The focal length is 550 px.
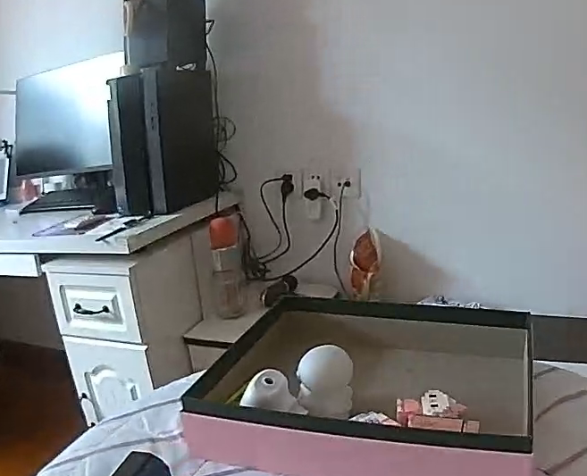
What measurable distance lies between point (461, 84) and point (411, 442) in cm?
116.8

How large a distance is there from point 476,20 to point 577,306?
32.06 inches

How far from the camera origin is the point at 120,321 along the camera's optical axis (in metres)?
1.235

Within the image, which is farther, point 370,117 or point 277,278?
point 277,278

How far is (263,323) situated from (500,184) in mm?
987

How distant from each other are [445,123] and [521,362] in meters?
0.955

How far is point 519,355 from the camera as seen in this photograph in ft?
1.759

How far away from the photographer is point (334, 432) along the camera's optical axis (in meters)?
0.379

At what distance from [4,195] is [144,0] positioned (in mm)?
1105

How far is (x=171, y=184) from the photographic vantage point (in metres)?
1.378

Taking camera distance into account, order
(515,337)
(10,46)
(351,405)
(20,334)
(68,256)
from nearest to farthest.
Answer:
(351,405) → (515,337) → (68,256) → (10,46) → (20,334)

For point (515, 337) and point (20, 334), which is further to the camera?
point (20, 334)

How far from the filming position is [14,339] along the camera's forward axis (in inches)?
90.54

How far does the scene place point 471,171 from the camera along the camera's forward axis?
137.3 centimetres

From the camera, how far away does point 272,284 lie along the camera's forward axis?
1.575 m

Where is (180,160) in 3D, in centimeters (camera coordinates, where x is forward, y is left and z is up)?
(140.9, 29.5, 20.3)

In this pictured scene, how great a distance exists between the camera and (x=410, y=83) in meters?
1.385

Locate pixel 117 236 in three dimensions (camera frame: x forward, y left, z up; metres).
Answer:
(1.209, 0.401, 0.011)

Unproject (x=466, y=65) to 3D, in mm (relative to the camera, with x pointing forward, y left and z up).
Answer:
(1318, -425, 452)

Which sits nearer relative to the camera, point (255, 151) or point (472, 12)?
point (472, 12)

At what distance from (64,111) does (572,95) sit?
1.489 meters

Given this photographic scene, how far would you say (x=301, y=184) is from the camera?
1565mm

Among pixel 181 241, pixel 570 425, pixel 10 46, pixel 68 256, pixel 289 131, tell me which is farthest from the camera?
pixel 10 46
